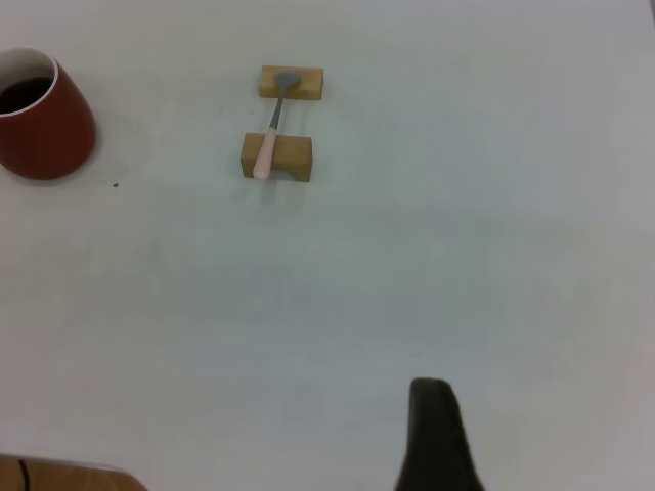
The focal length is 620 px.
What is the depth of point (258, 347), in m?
0.490
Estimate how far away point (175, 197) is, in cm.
55.6
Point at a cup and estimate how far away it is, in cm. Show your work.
Location: (41, 127)
Edges: (48, 56), (48, 180)
Apparent size = 180 − 56 = 124 px
True size ≈ 10.7 cm
Depth = focal length × true size ÷ apparent size = 620 × 10.7 ÷ 124 = 53.5 cm
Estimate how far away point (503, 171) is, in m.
0.574
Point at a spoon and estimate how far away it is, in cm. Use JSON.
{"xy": [270, 134], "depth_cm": 55.5}
